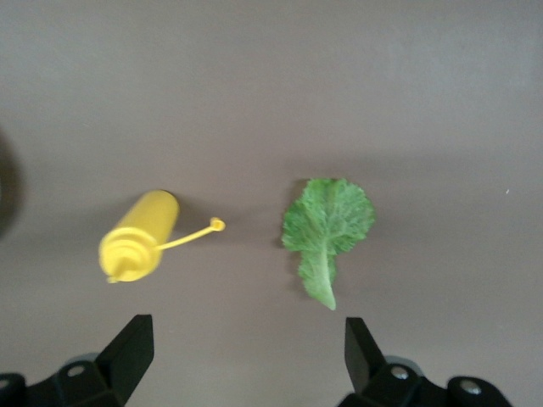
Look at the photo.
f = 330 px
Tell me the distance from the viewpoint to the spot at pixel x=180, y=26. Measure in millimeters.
348 millimeters

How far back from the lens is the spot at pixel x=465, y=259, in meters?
0.478 meters

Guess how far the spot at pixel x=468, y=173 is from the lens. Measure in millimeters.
436 millimeters

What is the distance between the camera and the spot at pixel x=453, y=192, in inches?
17.4 inches

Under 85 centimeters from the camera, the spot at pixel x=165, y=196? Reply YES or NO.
YES

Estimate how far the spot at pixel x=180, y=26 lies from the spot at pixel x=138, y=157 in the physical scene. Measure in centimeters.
15.2 centimeters

